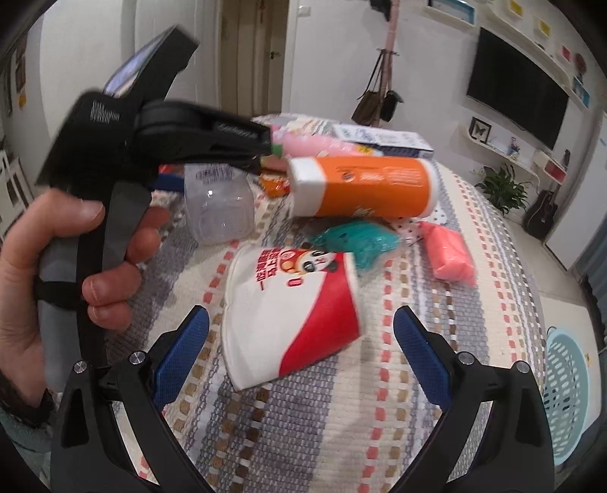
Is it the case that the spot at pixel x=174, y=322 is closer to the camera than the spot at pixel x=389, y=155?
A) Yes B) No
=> A) Yes
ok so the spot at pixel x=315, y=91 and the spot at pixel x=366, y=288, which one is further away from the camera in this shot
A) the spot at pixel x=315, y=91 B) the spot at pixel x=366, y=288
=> A) the spot at pixel x=315, y=91
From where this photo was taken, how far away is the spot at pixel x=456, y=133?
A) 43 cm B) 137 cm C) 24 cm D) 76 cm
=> B) 137 cm
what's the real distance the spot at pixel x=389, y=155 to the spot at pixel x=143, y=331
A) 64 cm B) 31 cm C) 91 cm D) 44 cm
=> B) 31 cm
